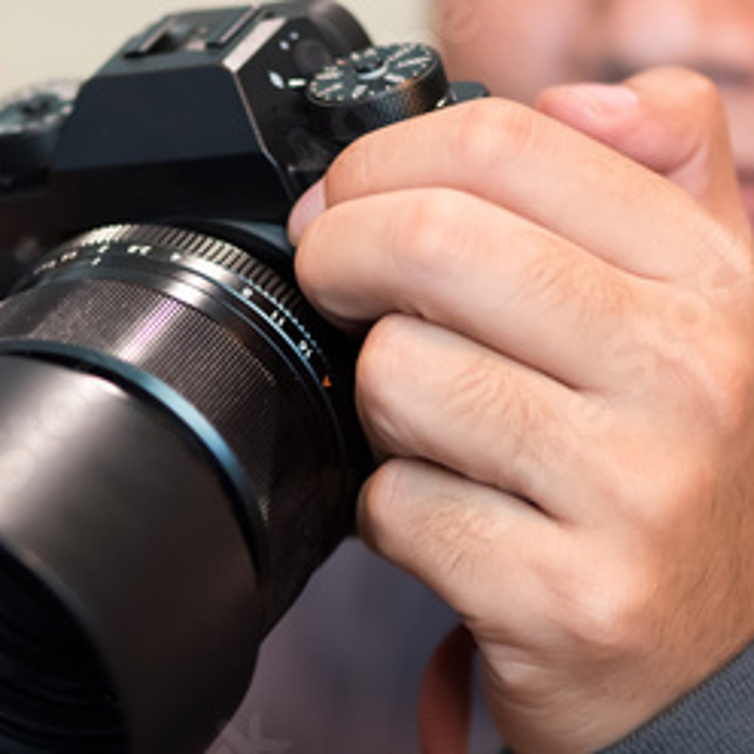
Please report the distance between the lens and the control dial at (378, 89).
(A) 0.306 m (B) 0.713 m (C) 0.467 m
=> C
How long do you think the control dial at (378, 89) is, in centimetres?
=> 2.2 cm.
